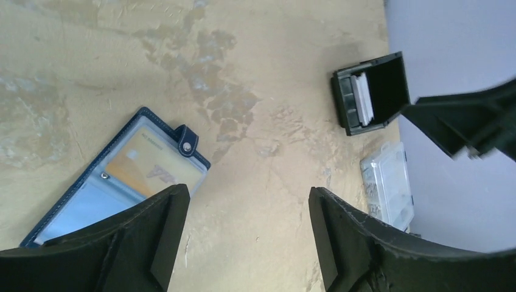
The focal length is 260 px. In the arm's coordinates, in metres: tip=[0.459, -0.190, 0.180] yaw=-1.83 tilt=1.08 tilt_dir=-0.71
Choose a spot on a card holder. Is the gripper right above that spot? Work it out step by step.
Card holder: at (149, 159)
Going straight down, the gripper lands at: (155, 179)
Offset right in the image ≈ -0.008 m
Offset up in the image ≈ 0.021 m
Image right, in the arm's axes = (cos(yaw), sin(yaw)) = (cos(-1.83), sin(-1.83)) = (-0.256, -0.967)
Image up, in the arm's axes = (-sin(yaw), cos(yaw)) = (0.967, -0.256)
Move = offset right × image right + offset up × image up = -0.008 × (-0.256, -0.967) + 0.021 × (0.967, -0.256) = (0.022, 0.002) m
Goal = tip + move = (0.459, -0.190) + (0.022, 0.002) = (0.481, -0.188) m
Distance to move = √(0.022² + 0.002²) = 0.022 m
Lined up (within 0.02 m)? 0.022 ≥ 0.02, so no
